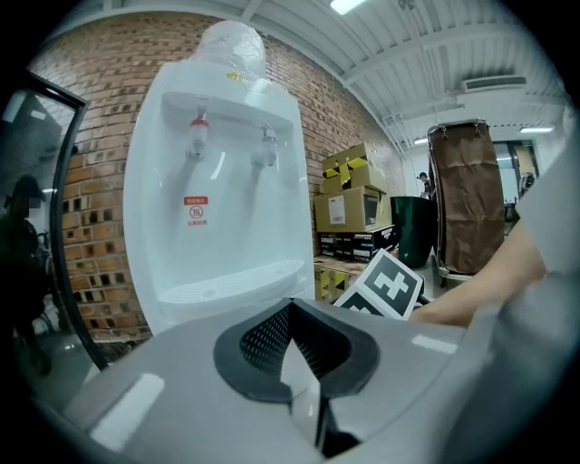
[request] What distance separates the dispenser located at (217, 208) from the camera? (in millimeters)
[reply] 195
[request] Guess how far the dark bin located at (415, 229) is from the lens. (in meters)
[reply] 0.886
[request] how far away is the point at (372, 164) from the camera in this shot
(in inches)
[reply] 24.2
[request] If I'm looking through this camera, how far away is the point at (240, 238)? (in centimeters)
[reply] 21.6
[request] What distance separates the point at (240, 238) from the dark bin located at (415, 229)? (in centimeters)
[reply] 130.6
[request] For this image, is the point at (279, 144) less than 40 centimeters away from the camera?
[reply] yes
